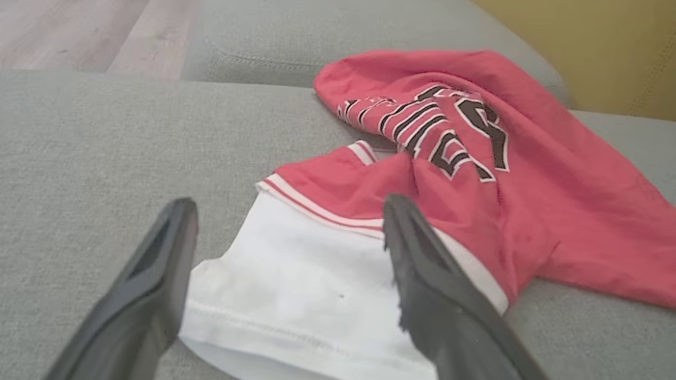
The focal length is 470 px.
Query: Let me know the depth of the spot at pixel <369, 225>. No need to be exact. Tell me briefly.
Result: Maybe 25 cm.
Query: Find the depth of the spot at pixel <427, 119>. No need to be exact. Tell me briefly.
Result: I'd estimate 29 cm.
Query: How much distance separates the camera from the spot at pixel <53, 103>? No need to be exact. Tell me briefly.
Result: Around 35 cm.
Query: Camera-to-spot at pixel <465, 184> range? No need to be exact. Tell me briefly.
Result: I'd estimate 27 cm.
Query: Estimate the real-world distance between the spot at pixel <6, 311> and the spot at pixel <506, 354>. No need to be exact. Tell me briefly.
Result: The distance is about 22 cm.
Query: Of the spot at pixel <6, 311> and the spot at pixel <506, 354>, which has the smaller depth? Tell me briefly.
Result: Looks like the spot at pixel <506, 354>.
